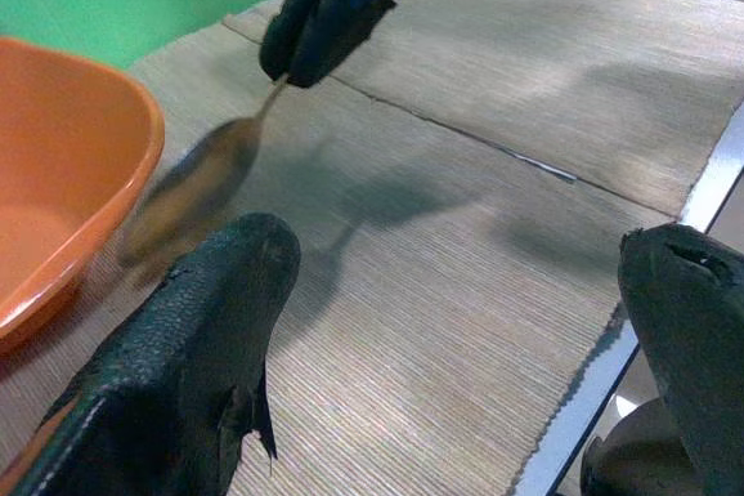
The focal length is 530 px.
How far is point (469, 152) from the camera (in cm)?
27.0
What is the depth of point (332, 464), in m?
0.173
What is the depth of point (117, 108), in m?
0.228
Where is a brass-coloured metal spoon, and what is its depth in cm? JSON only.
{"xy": [210, 174], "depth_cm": 26.9}
